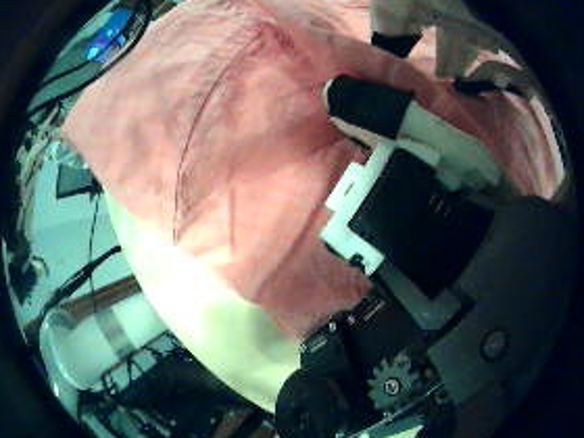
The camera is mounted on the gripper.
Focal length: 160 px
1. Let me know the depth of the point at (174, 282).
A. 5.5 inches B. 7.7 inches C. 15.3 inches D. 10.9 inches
A
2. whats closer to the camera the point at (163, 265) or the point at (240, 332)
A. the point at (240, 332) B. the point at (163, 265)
A
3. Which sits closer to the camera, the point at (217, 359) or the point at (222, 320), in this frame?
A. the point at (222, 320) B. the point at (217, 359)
A
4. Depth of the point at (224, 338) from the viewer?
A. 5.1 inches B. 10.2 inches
A
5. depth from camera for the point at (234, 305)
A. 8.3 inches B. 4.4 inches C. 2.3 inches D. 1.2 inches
B
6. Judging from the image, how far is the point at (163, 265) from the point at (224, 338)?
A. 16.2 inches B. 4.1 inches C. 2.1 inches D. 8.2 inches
B
